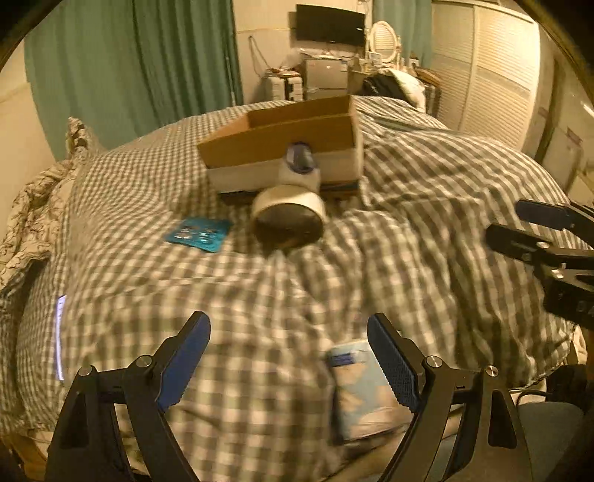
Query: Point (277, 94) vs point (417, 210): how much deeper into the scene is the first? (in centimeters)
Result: Around 136.6 cm
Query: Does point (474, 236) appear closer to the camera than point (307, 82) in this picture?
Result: Yes
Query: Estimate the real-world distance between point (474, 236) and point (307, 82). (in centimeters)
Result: Around 204.3 cm
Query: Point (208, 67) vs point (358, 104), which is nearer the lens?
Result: Point (358, 104)
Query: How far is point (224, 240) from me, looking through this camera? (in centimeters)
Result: Around 28.6 cm
